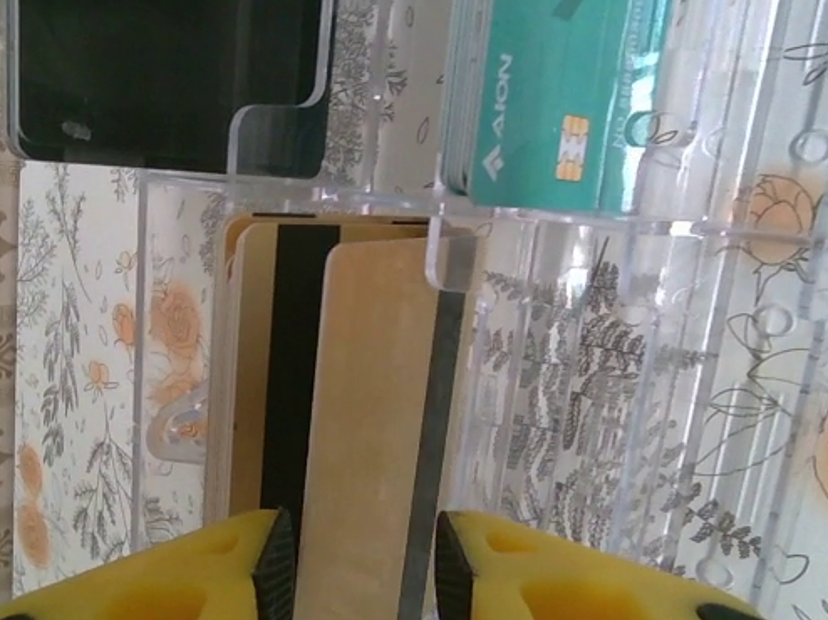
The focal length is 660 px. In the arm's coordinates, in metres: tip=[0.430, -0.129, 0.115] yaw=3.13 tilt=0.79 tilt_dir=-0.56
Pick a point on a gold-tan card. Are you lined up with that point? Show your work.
Gold-tan card: pixel (371, 401)
Where the gripper would land, going straight down: (605, 412)
Error right in the picture ≈ -0.012 m
Error up in the picture ≈ 0.016 m
Picture right, in the arm's axes = (cos(yaw), sin(yaw)) = (cos(3.13), sin(3.13)) = (-1.000, 0.012)
Picture up, in the arm's axes = (-sin(yaw), cos(yaw)) = (-0.012, -1.000)
Move = error right * picture right + error up * picture up = -0.012 * (-1.000, 0.012) + 0.016 * (-0.012, -1.000) = (0.012, -0.016) m
Target = tip + move = (0.430, -0.129) + (0.012, -0.016) = (0.442, -0.145) m
Length of the move = sqrt(0.012^2 + (-0.016)^2) = 0.02000 m
Lined up (within 0.02 m)? 0.02000 >= 0.02, so no
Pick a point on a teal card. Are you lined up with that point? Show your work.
Teal card: pixel (562, 51)
Where the gripper would land, going straight down: (605, 412)
Error right in the picture ≈ 0.012 m (measured parallel to the ground, though from here the point appears left of the landing spot)
Error up in the picture ≈ 0.074 m
Picture right, in the arm's axes = (cos(yaw), sin(yaw)) = (cos(3.13), sin(3.13)) = (-1.000, 0.012)
Picture up, in the arm's axes = (-sin(yaw), cos(yaw)) = (-0.012, -1.000)
Move = error right * picture right + error up * picture up = 0.012 * (-1.000, 0.012) + 0.074 * (-0.012, -1.000) = (-0.013, -0.074) m
Target = tip + move = (0.430, -0.129) + (-0.013, -0.074) = (0.417, -0.203) m
Length of the move = sqrt((-0.013)^2 + (-0.074)^2) = 0.075 m
Lined up (within 0.02 m)? 0.075 >= 0.02, so no
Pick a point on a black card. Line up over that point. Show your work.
Black card: pixel (161, 17)
Where the gripper would land, going straight down: (605, 412)
Error right in the picture ≈ -0.031 m
Error up in the picture ≈ 0.079 m
Picture right, in the arm's axes = (cos(yaw), sin(yaw)) = (cos(3.13), sin(3.13)) = (-1.000, 0.012)
Picture up, in the arm's axes = (-sin(yaw), cos(yaw)) = (-0.012, -1.000)
Move = error right * picture right + error up * picture up = -0.031 * (-1.000, 0.012) + 0.079 * (-0.012, -1.000) = (0.030, -0.079) m
Target = tip + move = (0.430, -0.129) + (0.030, -0.079) = (0.460, -0.208) m
Length of the move = sqrt(0.030^2 + (-0.079)^2) = 0.085 m
Already lined up (within 0.02 m)? 0.085 >= 0.02, so no
